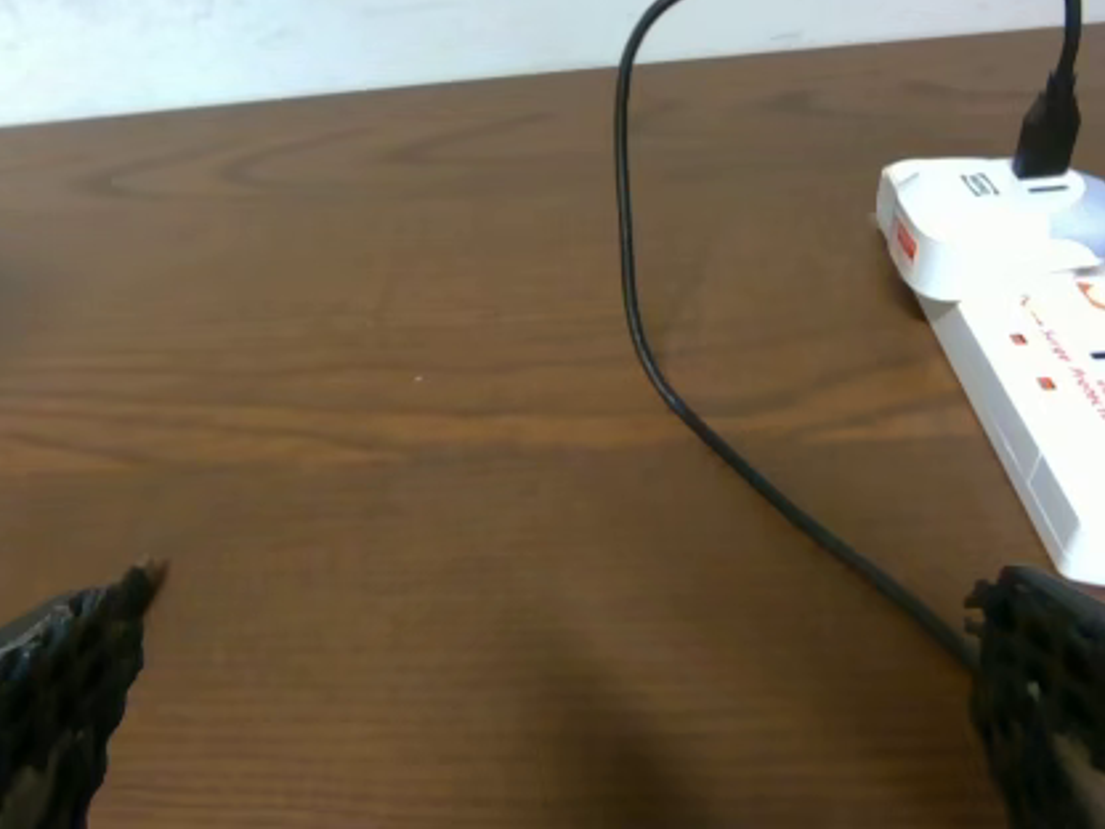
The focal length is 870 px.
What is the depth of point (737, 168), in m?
0.442
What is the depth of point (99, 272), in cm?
44.9
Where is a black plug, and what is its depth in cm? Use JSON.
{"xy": [1047, 142], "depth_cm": 28.9}
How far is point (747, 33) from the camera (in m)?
0.556
